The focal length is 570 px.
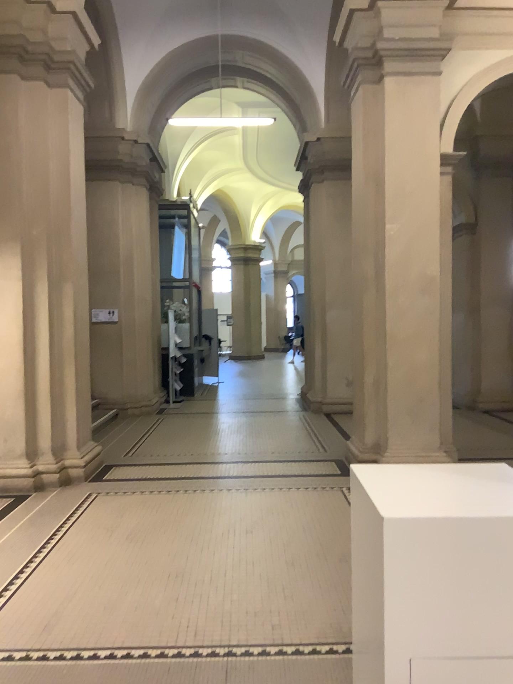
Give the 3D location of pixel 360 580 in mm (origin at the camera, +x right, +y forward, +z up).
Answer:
(376, 2025, -875)

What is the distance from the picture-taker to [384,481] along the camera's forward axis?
197cm

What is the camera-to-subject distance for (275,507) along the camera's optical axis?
4.70m

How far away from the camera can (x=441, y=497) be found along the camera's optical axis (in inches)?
72.0

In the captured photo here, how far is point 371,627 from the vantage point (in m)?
1.94

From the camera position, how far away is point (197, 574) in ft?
11.6

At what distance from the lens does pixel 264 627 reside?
2.92 meters

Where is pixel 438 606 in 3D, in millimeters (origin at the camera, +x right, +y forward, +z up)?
(526, 1634, -783)

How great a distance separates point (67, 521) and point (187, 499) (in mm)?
1018

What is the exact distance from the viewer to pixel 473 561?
64.3 inches

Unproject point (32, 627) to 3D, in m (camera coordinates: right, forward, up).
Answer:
(-1.15, 2.93, -1.51)

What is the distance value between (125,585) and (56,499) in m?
1.86

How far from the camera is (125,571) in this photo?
3.59 meters

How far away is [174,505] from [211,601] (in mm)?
1706

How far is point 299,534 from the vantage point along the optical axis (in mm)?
4121
